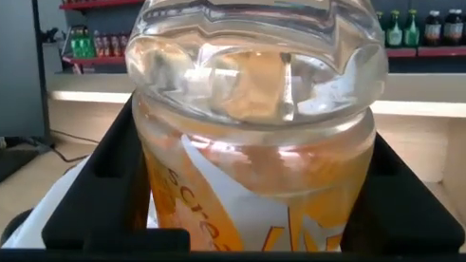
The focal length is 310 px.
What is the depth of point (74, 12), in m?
2.48
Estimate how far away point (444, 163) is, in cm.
51.0
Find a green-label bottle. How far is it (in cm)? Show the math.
Position in the image: (410, 31)
Endpoints: (411, 9), (411, 46)
Size in the image = 46 - 9 = 37 px
Actual size ~ 20.0 cm
Depth = focal length * actual size / size in the image = 310 * 20.0 / 37 = 167.6 cm
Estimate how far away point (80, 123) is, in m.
0.78
